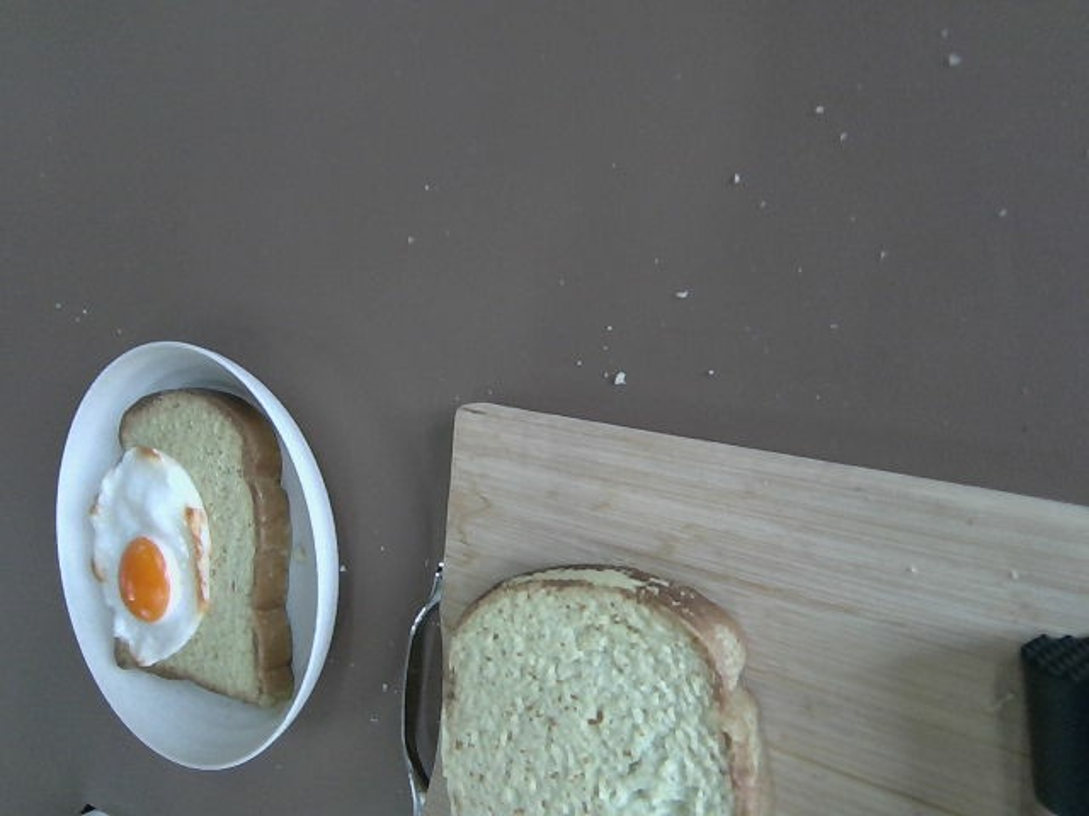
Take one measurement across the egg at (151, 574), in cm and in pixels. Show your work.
Real size: about 10.5 cm
Edge pixels: (147, 447), (154, 661)
Apparent size = sqrt((154 - 147)^2 + (661 - 447)^2) = 214 px
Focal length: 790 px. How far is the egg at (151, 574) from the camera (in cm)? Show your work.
Distance = focal length * real size / apparent size = 790 * 10.5 / 214 = 38.8 cm
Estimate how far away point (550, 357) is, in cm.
29.1
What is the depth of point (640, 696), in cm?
24.1
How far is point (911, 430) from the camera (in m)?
0.229
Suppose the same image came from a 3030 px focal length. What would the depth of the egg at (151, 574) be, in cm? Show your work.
Distance = focal length * real size / apparent size = 3030 * 10.5 / 214 = 148.7 cm
